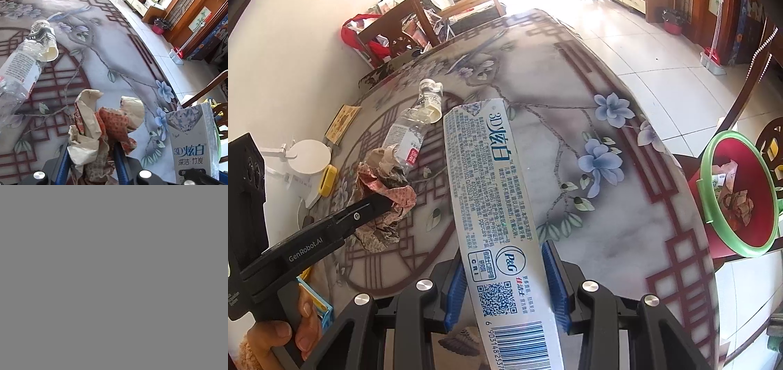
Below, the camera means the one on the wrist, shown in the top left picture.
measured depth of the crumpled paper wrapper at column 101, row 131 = 9.9 cm
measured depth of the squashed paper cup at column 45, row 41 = 23.7 cm
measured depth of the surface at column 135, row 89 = 32.5 cm
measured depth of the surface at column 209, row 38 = 198.2 cm
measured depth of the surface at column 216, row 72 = 288.3 cm
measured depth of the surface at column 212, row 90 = 226.9 cm
